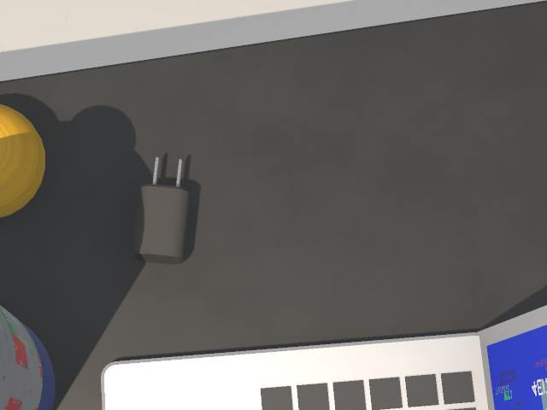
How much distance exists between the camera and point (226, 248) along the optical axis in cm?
66.1

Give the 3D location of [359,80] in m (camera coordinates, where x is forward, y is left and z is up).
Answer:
(0.686, -0.049, 0.071)

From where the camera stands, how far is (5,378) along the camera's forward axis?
0.516 metres

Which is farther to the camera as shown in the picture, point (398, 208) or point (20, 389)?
point (398, 208)

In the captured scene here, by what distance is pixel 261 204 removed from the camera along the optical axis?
667 millimetres

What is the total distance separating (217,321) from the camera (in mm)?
651

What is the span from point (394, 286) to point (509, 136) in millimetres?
109

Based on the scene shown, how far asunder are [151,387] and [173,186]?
0.106 m

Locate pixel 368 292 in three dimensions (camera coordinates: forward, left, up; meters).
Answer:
(0.656, -0.052, -0.048)

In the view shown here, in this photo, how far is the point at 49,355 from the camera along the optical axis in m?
0.645

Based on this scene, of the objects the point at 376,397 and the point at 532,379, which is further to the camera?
the point at 376,397

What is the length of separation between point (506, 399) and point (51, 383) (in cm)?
23.4

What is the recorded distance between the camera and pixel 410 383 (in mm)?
632

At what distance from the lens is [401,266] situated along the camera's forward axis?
66.0cm

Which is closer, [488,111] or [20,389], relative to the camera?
[20,389]

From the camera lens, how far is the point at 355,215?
666mm

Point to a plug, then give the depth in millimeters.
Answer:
(161, 221), 637 millimeters
